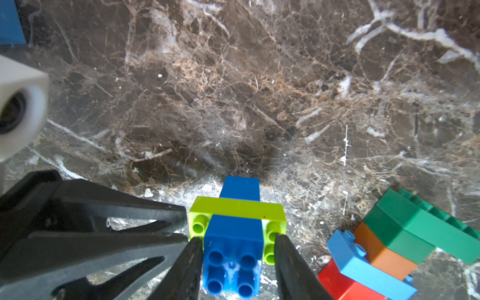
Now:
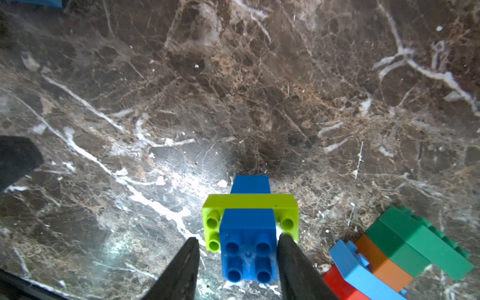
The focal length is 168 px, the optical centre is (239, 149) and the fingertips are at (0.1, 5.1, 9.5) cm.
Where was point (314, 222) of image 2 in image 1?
[307, 215]
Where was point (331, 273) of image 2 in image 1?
[330, 265]
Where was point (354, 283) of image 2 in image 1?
[351, 275]
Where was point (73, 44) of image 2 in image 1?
[44, 76]
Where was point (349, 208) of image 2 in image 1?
[342, 197]
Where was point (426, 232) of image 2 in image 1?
[426, 216]
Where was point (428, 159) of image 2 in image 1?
[426, 133]
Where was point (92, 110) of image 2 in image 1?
[74, 135]
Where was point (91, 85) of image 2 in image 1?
[68, 112]
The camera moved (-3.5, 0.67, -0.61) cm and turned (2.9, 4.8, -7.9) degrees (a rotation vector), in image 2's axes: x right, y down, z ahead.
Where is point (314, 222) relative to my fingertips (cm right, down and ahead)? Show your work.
In image 1: (307, 215)
Lens distortion: small
With the camera's turn undone = (307, 215) rotated by (-2.9, -4.8, 7.9) degrees = (282, 231)
Disparity in x = 282 - 314 = -32 px
Pixels from centre = 282 - 239 = 43 px
Depth = (focal length * move right - pixels from centre * move ahead) / disparity = (168 * (-3.5) - 43 * (-0.61)) / (-32) = (-588 - (-26.23)) / (-32) = -561.77 / (-32) = 17.6 cm
Right of the camera: about 7.9 cm
Down from the camera: about 7.2 cm
From the fingertips = (right, down, depth) - fingertips = (7.9, 7.2, 17.6) - (0.1, 5.1, 9.5) = (7.8, 2.1, 8.1) cm
If I closed now, would that point be between the fingertips? no
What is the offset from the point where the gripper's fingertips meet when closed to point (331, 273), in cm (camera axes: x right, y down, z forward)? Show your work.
In image 1: (330, 265)
Lens distortion: small
With the camera's turn undone = (330, 265) rotated by (-2.9, -4.8, 7.9) degrees = (299, 284)
Disparity in x = 299 - 331 = -32 px
Pixels from centre = 299 - 239 = 60 px
Depth = (focal length * move right - pixels from centre * move ahead) / disparity = (168 * (-3.5) - 60 * (-0.61)) / (-32) = (-588 - (-36.6)) / (-32) = -551.4 / (-32) = 17.2 cm
Right of the camera: about 9.5 cm
Down from the camera: about 11.9 cm
From the fingertips = (right, down, depth) - fingertips = (9.5, 11.9, 17.2) - (0.1, 5.1, 9.5) = (9.4, 6.8, 7.7) cm
If I closed now, would that point be between the fingertips? no
